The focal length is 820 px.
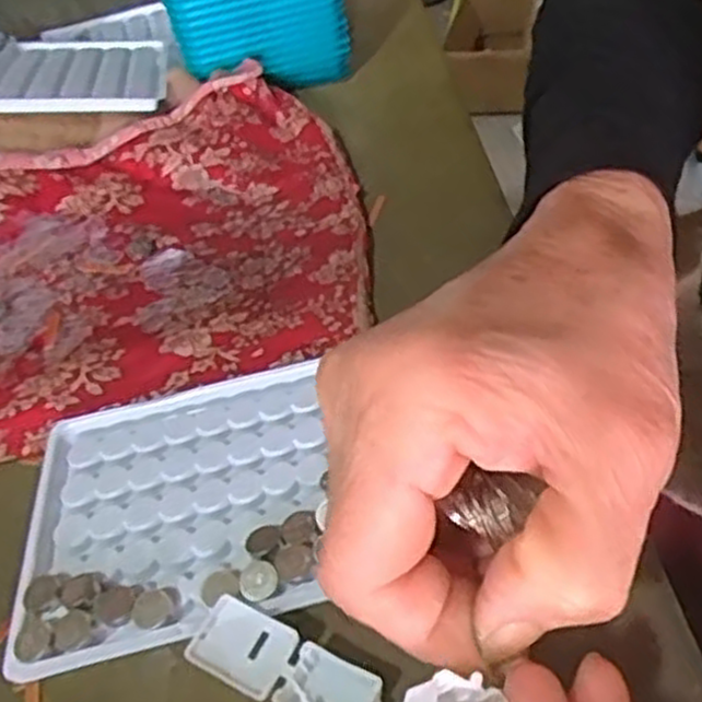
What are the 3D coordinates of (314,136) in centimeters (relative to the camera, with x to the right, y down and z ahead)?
(-1.9, -11.4, 42.8)

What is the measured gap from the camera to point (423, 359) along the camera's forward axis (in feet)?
0.524

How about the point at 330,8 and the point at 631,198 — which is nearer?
the point at 631,198

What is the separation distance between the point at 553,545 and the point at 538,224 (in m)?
0.077

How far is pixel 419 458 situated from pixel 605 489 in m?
0.037

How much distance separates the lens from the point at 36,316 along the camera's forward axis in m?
0.379

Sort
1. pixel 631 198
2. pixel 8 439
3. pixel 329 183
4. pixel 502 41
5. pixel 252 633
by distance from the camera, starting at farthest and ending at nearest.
pixel 502 41 → pixel 329 183 → pixel 8 439 → pixel 252 633 → pixel 631 198

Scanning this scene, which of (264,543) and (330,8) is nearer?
(264,543)

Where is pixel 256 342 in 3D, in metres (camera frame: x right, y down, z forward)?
(-0.036, -0.004, 0.336)

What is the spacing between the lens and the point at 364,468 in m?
0.163

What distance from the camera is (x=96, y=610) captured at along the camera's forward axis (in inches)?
10.53

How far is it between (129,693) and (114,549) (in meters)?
0.044

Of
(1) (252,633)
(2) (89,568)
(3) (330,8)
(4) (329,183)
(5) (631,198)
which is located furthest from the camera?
(3) (330,8)

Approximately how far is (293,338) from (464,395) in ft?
0.595

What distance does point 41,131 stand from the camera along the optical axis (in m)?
0.445

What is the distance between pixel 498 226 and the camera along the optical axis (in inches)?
14.71

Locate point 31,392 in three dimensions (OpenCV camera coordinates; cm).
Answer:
(-12.2, 1.4, 34.1)

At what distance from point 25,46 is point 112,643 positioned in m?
0.404

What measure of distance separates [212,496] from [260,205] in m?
0.166

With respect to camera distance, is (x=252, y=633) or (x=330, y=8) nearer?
(x=252, y=633)

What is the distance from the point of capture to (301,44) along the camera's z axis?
1.535 ft

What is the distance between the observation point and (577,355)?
16.3 cm

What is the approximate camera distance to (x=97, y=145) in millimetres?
437
